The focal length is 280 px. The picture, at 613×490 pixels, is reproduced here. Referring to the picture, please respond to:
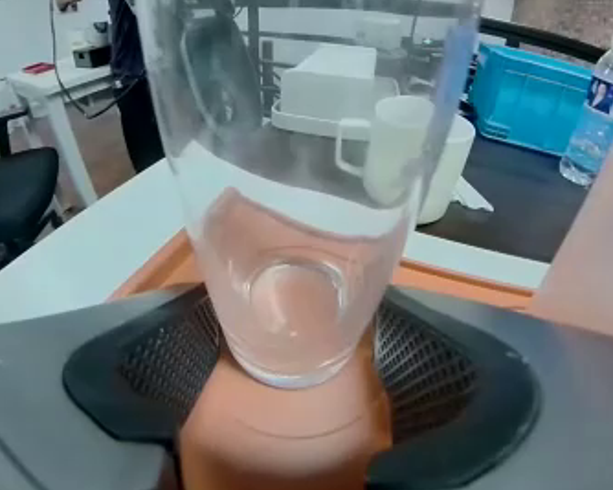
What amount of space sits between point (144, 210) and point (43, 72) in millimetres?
1108

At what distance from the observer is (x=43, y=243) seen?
0.208 m

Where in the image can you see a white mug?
[412,149]

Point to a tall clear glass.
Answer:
(300, 90)

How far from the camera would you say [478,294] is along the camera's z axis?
12.6cm

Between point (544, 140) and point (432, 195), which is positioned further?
point (544, 140)

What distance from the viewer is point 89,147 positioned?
174.8cm

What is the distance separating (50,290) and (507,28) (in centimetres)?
157.9

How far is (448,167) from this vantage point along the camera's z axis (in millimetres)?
217

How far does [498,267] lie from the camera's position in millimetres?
231

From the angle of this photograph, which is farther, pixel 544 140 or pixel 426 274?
pixel 544 140

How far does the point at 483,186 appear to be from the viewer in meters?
0.319

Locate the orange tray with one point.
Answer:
(481, 292)

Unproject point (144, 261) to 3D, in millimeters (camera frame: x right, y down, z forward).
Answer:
(-131, 20, 213)

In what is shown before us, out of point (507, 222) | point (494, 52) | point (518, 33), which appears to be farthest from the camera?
point (518, 33)

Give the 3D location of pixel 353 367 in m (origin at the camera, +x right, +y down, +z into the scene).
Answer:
(0.019, 0.052, 0.119)

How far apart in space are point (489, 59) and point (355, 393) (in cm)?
56.8

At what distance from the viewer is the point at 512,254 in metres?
0.244

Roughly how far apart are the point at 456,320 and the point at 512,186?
34.3 centimetres

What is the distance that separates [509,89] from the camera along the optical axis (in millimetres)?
348
